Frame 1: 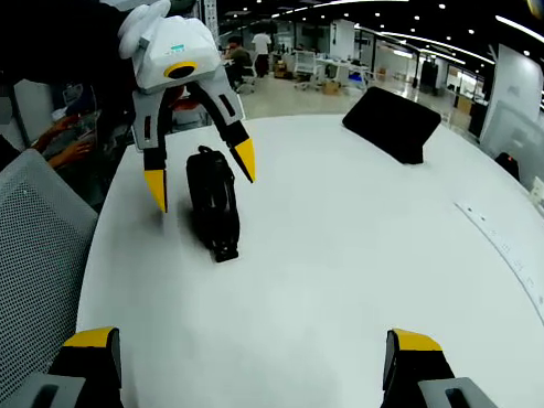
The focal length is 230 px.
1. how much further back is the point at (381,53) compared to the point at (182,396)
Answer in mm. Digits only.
4292
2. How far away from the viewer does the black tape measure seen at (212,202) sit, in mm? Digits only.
228
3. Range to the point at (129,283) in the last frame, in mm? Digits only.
204
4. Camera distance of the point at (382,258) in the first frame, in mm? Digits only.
238
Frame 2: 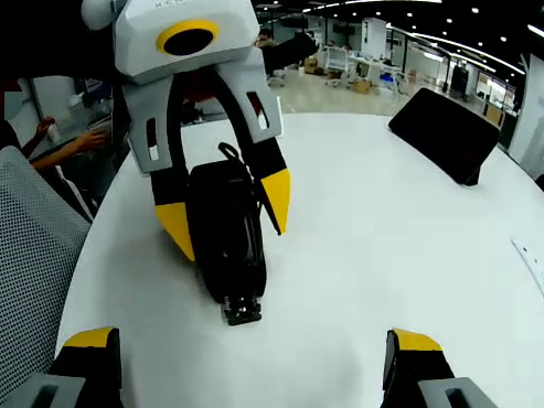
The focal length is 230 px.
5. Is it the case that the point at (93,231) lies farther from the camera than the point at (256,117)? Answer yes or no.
yes
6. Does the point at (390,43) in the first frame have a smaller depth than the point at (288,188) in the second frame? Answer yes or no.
no
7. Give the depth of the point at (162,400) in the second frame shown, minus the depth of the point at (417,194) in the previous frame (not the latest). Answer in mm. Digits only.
-231
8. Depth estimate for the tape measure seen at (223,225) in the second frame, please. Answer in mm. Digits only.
134
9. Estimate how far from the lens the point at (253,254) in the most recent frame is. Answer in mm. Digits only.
141
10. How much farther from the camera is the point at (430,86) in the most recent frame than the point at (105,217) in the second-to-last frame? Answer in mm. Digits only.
3710
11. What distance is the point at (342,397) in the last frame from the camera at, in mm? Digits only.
111
